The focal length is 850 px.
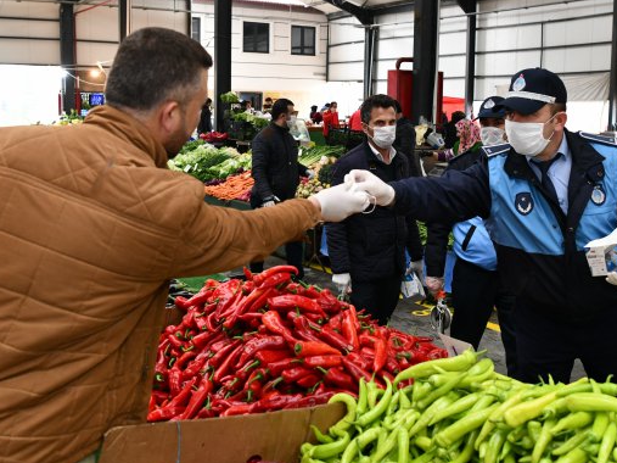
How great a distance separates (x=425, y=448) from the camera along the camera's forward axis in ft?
8.25

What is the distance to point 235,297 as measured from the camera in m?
4.18

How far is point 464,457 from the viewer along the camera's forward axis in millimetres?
2410

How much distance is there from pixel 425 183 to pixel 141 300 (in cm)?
180

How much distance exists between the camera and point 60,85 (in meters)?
36.1

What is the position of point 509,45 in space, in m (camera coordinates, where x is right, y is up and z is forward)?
(7.43, 6.86, 31.36)

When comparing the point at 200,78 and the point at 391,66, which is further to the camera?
the point at 391,66

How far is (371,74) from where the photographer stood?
38.3 metres

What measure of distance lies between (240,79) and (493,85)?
1269 cm

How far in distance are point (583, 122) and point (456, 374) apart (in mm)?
28419

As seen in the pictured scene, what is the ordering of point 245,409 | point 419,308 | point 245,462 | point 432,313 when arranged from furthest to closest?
point 419,308, point 432,313, point 245,409, point 245,462

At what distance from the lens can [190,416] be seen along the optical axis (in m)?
3.53

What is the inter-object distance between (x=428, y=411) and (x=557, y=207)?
1350 mm

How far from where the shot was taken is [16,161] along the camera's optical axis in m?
1.98

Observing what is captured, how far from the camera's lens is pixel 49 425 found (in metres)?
2.03

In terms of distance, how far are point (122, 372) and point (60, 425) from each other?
196 mm

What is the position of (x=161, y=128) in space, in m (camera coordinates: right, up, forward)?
(-0.37, 0.26, 2.15)

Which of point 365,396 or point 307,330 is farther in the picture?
point 307,330

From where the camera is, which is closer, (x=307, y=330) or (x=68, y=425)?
(x=68, y=425)

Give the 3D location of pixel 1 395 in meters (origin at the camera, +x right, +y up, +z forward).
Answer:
(-0.70, -0.38, 1.97)

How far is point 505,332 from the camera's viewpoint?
213 inches

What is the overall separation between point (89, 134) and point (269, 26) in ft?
128

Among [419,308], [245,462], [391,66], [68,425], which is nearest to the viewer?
[68,425]
